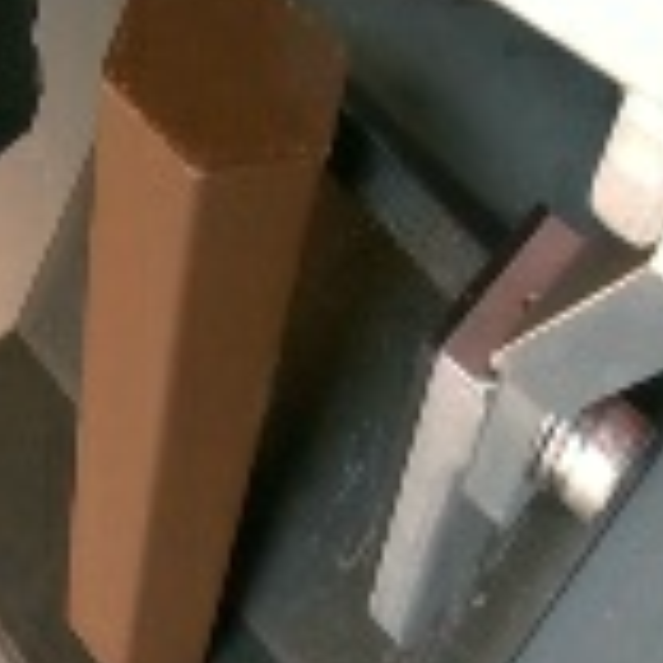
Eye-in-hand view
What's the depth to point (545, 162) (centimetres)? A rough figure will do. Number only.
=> 19
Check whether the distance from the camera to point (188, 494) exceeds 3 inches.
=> yes
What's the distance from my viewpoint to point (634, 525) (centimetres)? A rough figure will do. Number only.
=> 19
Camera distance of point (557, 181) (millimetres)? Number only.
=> 192
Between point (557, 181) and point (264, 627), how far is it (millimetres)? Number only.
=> 84
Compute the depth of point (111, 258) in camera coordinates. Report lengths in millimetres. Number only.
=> 136
